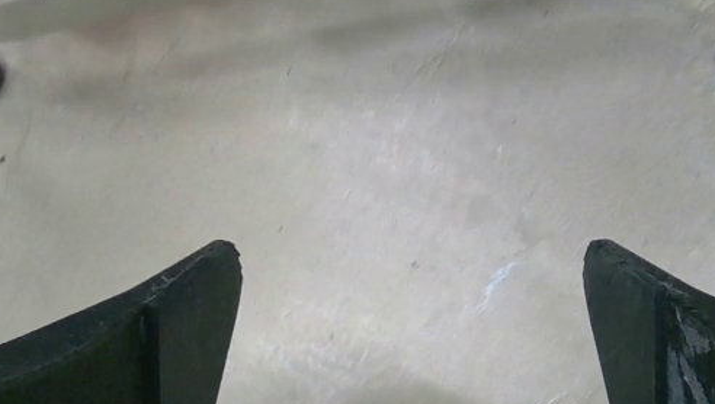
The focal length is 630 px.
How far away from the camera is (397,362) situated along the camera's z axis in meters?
0.27

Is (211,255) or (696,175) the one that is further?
(696,175)

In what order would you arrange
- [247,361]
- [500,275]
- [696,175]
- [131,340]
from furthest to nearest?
[247,361] → [500,275] → [696,175] → [131,340]

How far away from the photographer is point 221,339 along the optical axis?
0.14 meters

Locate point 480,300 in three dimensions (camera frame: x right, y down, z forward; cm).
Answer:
(5.0, 4.0, 25.5)

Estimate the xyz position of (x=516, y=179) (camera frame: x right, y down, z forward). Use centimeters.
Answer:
(6.4, -0.9, 25.0)

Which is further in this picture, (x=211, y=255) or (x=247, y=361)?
(x=247, y=361)

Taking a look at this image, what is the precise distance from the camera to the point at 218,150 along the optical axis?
31.5cm

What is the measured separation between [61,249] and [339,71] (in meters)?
0.19

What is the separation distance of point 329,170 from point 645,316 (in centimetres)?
19.5

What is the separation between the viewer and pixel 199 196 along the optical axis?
31.9 cm

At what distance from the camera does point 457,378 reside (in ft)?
0.85

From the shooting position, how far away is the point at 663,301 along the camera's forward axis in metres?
0.10

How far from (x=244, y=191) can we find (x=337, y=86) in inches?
2.67

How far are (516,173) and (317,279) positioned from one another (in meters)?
0.10

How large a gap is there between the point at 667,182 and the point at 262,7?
0.20 metres

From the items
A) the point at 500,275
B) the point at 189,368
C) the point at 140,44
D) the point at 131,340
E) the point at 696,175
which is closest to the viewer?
the point at 131,340

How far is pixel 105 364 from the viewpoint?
0.295ft

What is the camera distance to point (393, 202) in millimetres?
274

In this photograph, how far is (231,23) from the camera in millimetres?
314

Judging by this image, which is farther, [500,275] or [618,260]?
[500,275]

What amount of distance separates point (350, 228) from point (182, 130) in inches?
4.18

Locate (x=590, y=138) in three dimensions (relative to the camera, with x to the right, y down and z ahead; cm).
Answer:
(9.1, -2.5, 23.8)
